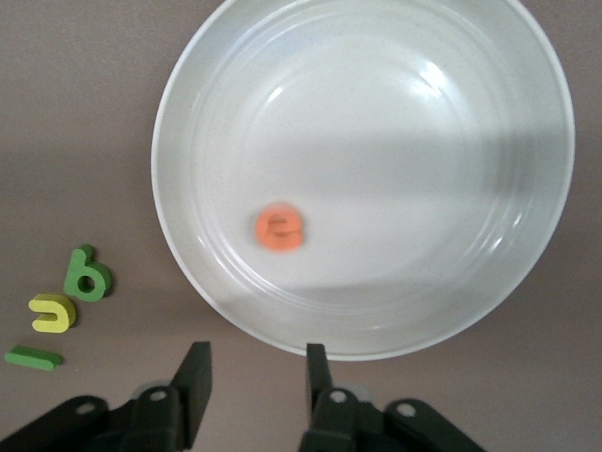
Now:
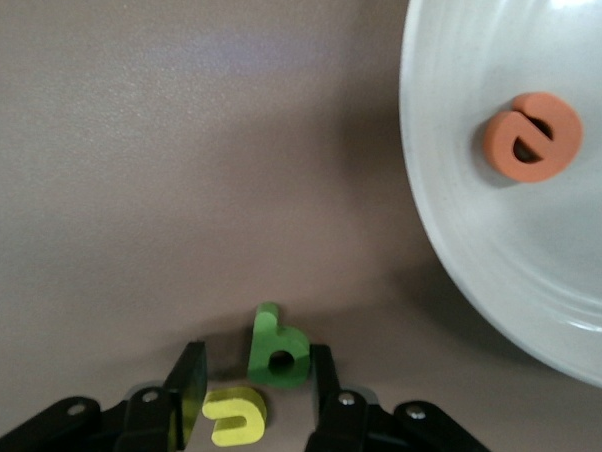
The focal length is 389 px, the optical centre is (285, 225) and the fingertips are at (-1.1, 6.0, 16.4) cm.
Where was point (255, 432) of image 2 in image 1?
[62, 326]
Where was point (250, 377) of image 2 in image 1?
[65, 289]
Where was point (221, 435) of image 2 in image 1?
[39, 324]
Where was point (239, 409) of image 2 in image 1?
[54, 308]
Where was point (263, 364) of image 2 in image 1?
[74, 282]
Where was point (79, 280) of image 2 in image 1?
out of view
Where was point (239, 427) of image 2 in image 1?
[52, 320]
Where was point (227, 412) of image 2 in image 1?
[45, 309]
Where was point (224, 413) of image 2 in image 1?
[43, 309]
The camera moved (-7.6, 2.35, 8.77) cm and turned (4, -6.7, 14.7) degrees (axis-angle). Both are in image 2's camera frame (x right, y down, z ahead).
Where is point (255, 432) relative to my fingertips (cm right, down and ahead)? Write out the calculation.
Same point in image 1: (62, 326)
Lens distortion: small
Corrected for the turn = (62, 326) rotated by (-4, 6.7, -14.7) degrees = (148, 396)
Disparity in x = 148 - 255 = -107 px
Pixels from centre = 148 - 285 = -137 px
Depth = (focal length × move right - pixels from centre × move ahead) / disparity = (389 × (-7.6) - (-137) × 8.77) / (-107) = (-2956.4 - (-1201.49)) / (-107) = -1754.91 / (-107) = 16.4 cm
Right of the camera = (x - centre x) × depth / focal length = (255 - 285) × 16.4 / 389 = -1.3 cm
Down from the camera = (y - centre y) × depth / focal length = (432 - 225) × 16.4 / 389 = 8.7 cm
From the fingertips = (right, down, depth) - fingertips = (-1.3, 8.7, 16.4) - (-1.1, 6.0, 16.4) = (-0.2, 2.7, 0.0) cm
If I closed now, would that point be between the fingertips? no
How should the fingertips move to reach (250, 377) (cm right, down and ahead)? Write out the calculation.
Same point in image 1: (65, 289)
Lens distortion: small
Corrected for the turn = (65, 289) rotated by (-4, 6.7, -14.7) degrees = (143, 359)
Disparity in x = 143 - 250 = -107 px
Pixels from centre = 143 - 285 = -142 px
Depth = (focal length × move right - pixels from centre × move ahead) / disparity = (389 × (-7.6) - (-142) × 8.77) / (-107) = (-2956.4 - (-1245.34)) / (-107) = -1711.06 / (-107) = 16.0 cm
Right of the camera = (x - centre x) × depth / focal length = (250 - 285) × 16.0 / 389 = -1.4 cm
Down from the camera = (y - centre y) × depth / focal length = (377 - 225) × 16.0 / 389 = 6.3 cm
From the fingertips = (right, down, depth) - fingertips = (-1.4, 6.3, 16.0) - (-1.1, 6.0, 16.4) = (-0.3, 0.3, -0.4) cm
If I closed now, would that point be between the fingertips? yes
